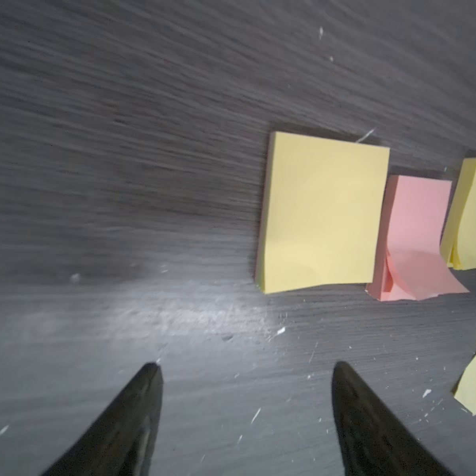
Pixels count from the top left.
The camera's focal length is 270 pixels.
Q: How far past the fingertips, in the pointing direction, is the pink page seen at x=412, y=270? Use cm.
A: about 7.6 centimeters
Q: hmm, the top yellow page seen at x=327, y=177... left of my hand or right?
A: right
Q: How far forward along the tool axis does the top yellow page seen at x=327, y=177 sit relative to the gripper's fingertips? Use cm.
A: about 7.3 centimeters
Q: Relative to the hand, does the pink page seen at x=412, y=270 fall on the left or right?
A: right
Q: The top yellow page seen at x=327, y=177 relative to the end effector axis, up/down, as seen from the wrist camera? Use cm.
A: 4.8 centimeters up
